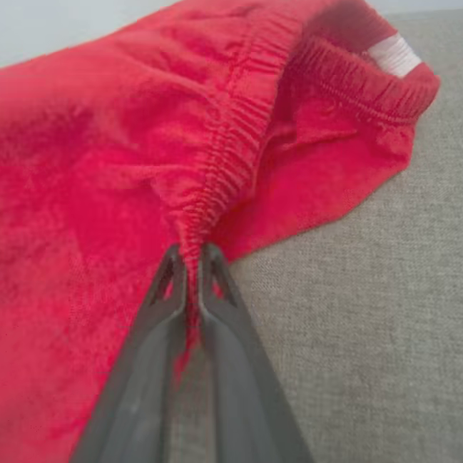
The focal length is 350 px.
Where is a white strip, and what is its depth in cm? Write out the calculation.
Pixel: (394, 56)
Opposite edges: (381, 40), (408, 73)
Apparent span = sqrt((408 - 381)**2 + (73 - 40)**2) = 43 px
Real span ~ 1.6 cm
Distance from the camera = focal length * real span / apparent span = 350 * 1.6 / 43 = 13.0 cm
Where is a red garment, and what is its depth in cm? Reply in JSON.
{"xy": [213, 125], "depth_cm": 10.9}
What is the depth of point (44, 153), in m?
0.12
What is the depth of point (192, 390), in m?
0.11
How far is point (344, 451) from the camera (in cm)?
9.2
